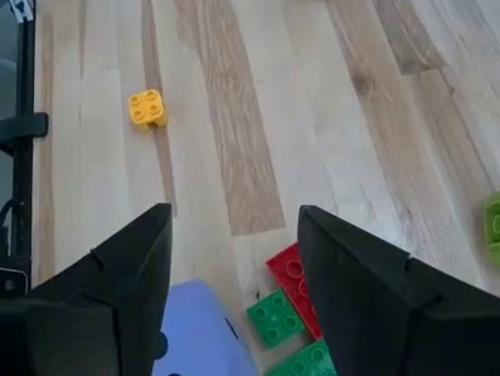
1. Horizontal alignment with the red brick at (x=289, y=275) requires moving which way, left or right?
right
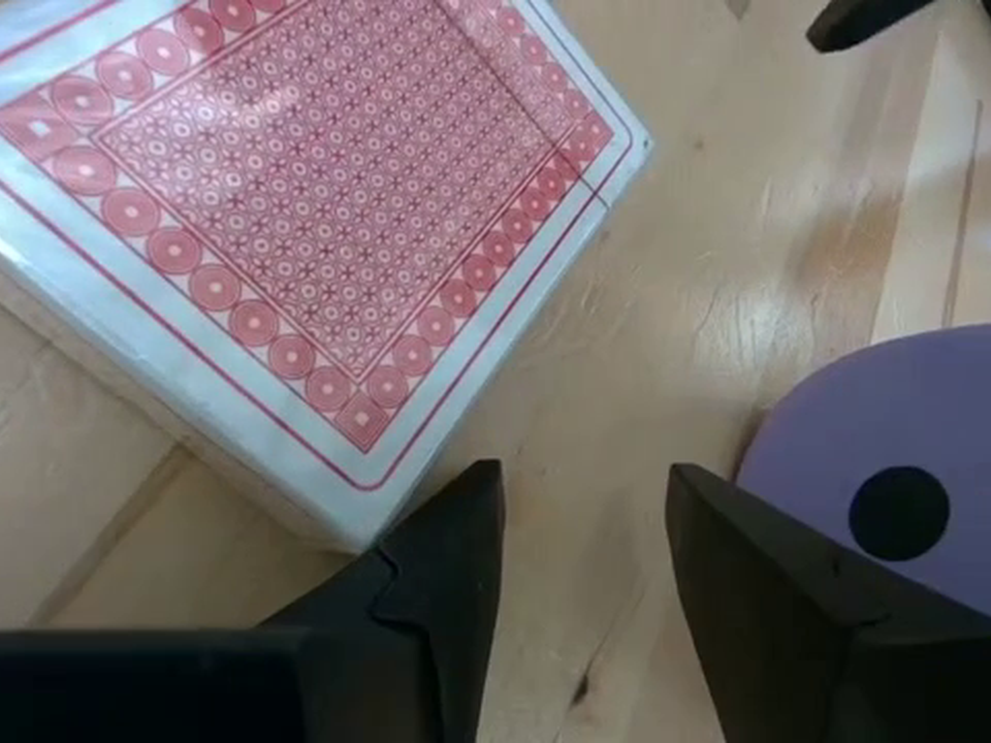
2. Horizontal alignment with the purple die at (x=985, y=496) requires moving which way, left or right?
right
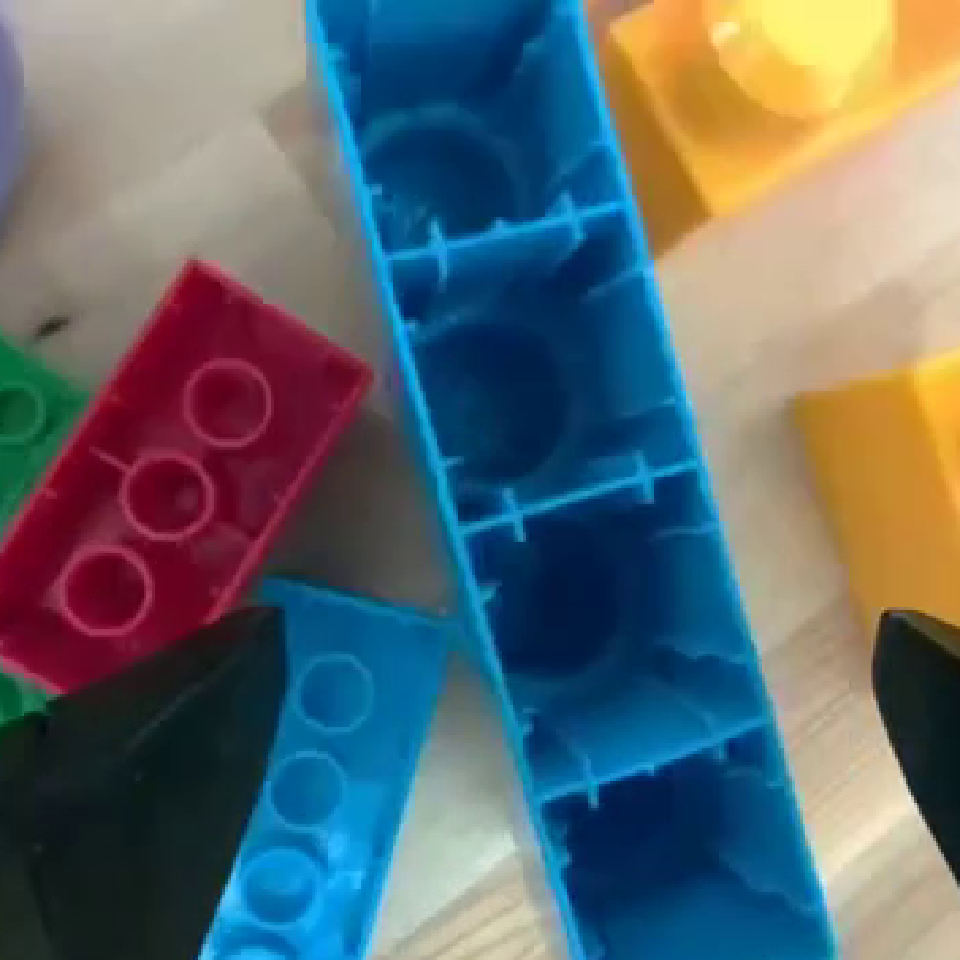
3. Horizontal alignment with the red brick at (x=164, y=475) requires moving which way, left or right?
left
